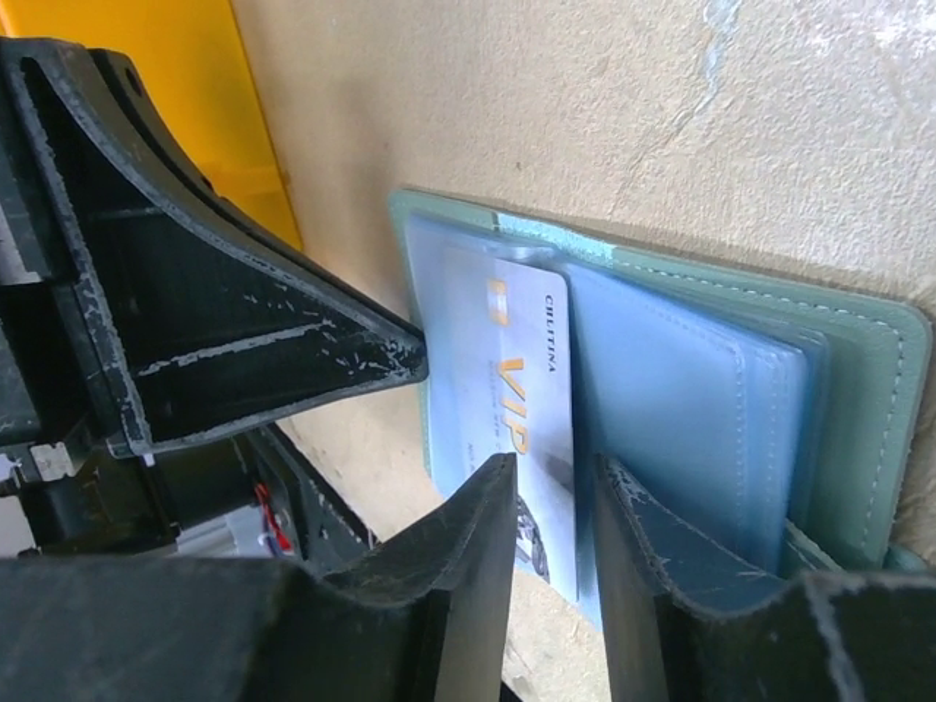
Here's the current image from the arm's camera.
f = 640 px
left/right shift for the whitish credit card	Left by 1.0 centimeters.
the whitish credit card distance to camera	15.2 centimeters.
